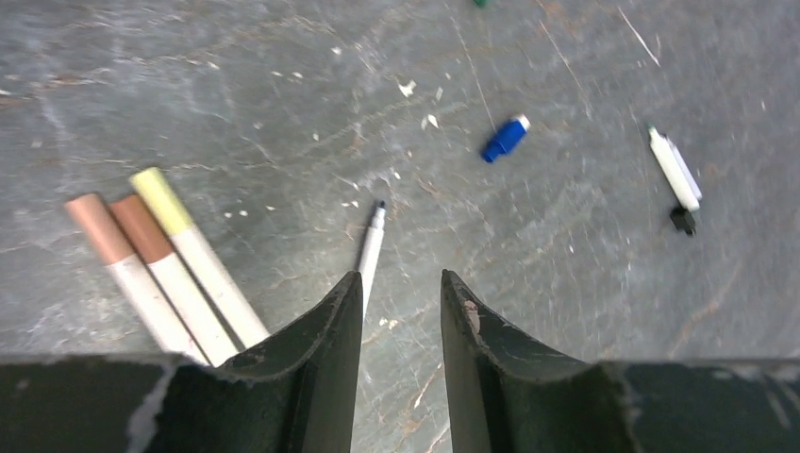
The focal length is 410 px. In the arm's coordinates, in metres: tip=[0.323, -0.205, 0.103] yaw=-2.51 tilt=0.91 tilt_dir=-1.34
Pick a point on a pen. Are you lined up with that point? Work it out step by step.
Pen: at (368, 263)
Where the gripper would land if it went straight down: (328, 251)
Offset right in the picture ≈ 0.021 m
Offset up in the picture ≈ -0.008 m
Picture right, in the arm's axes = (cos(yaw), sin(yaw)) = (cos(-2.51), sin(-2.51)) = (-0.807, -0.590)
Picture up, in the arm's axes = (-sin(yaw), cos(yaw)) = (0.590, -0.807)
Move = offset right × picture right + offset up × picture up = 0.021 × (-0.807, -0.590) + (-0.008) × (0.590, -0.807) = (-0.022, -0.006) m
Goal = tip + move = (0.323, -0.205) + (-0.022, -0.006) = (0.301, -0.211) m
Distance to move = √((-0.022)² + (-0.006)²) = 0.023 m
Lined up (within 0.02 m)? 0.023 ≥ 0.02, so no
